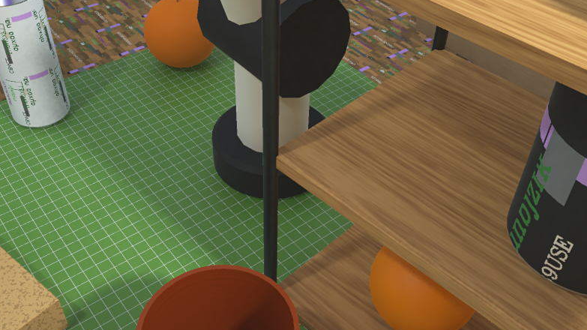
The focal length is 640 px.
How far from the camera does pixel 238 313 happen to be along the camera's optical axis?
1.320ft

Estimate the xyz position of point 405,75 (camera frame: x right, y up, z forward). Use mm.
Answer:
(76, 61, 435)

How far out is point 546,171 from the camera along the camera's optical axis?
28.2 cm

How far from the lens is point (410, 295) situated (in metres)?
0.397

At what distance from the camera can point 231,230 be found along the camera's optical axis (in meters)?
0.515

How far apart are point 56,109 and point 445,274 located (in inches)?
16.65

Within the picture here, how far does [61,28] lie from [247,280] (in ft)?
6.277

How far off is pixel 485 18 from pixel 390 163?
5.87 inches

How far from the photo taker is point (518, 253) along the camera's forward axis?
31.6 cm

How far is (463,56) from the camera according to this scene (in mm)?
2001

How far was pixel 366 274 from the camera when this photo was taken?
47.6cm

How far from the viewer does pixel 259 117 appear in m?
0.508

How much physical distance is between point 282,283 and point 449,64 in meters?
0.197

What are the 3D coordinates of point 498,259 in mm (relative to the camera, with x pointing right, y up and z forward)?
(102, -47, 319)

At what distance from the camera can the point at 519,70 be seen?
1851mm

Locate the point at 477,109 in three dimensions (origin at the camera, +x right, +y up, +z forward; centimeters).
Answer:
(11.8, 3.5, 40.8)

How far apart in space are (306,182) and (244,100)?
0.541ft

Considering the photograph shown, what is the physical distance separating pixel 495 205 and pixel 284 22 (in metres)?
0.184
